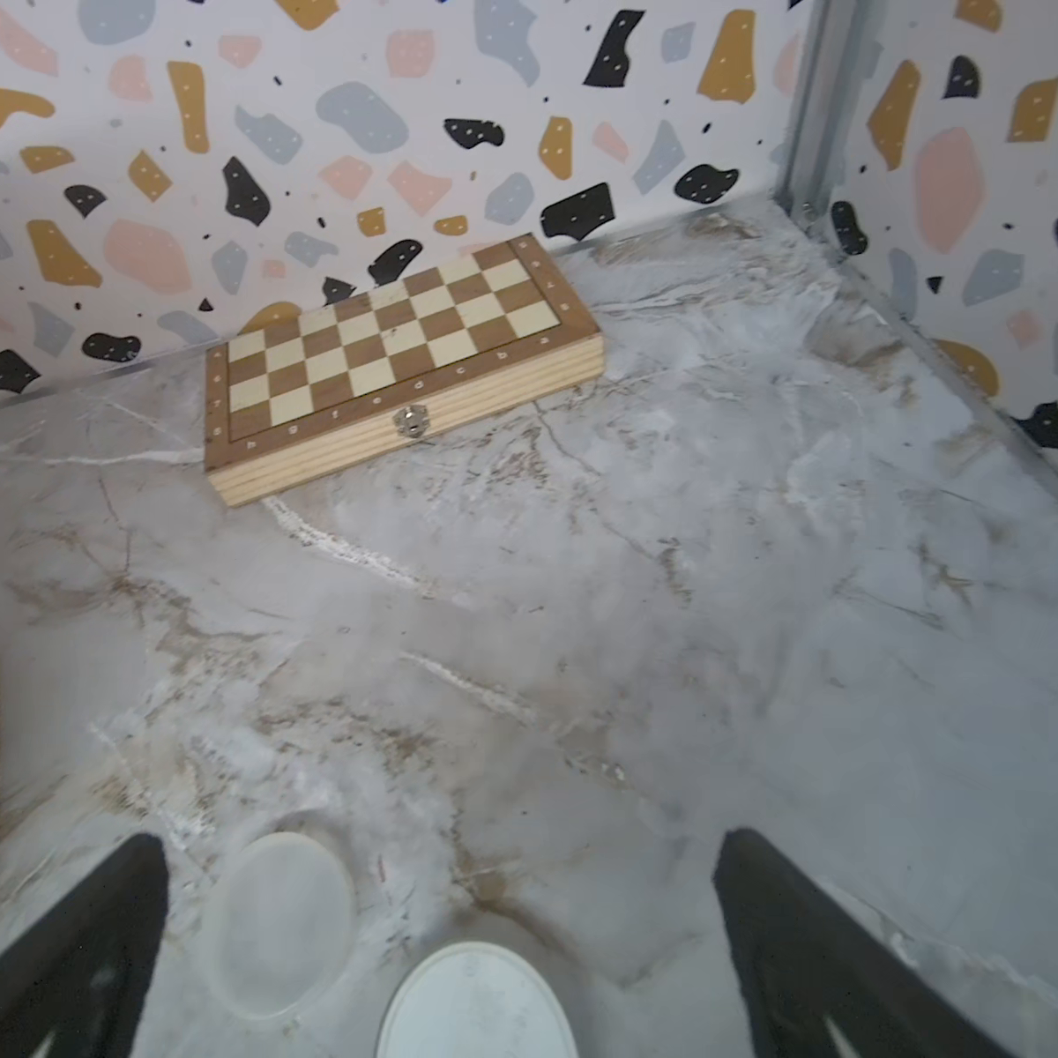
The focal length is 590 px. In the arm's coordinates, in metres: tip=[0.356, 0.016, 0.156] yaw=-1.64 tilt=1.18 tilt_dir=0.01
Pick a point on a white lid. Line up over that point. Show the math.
White lid: at (474, 1003)
Going straight down, the gripper lands at: (526, 966)
Gap right in the image ≈ -0.017 m
Gap up in the image ≈ -0.009 m
Image right, in the arm's axes = (cos(yaw), sin(yaw)) = (cos(-1.64), sin(-1.64)) = (-0.069, -0.998)
Image up, in the arm's axes = (-sin(yaw), cos(yaw)) = (0.998, -0.069)
Move = gap right × image right + gap up × image up = -0.017 × (-0.069, -0.998) + (-0.009) × (0.998, -0.069) = (-0.008, 0.018) m
Goal = tip + move = (0.356, 0.016) + (-0.008, 0.018) = (0.348, 0.034) m
Distance to move = √((-0.008)² + 0.018²) = 0.01970 m
Lined up to begin with (within 0.02 m)? 0.01970 < 0.02, so yes
